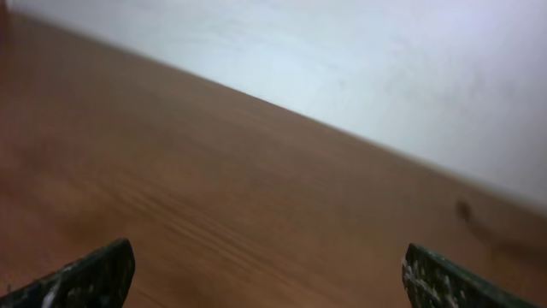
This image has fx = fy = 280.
<question>Need depth of pixel (x=56, y=20) from the camera. Measure in cm. Just the number.</question>
<answer>75.8</answer>
<question>Is pixel (x=199, y=83) less than 90 centimetres away from where the picture was taken?</question>
<answer>yes</answer>
<question>i need the depth for pixel (x=23, y=42)
Measure in cm. Just the number.</question>
<answer>59.3</answer>
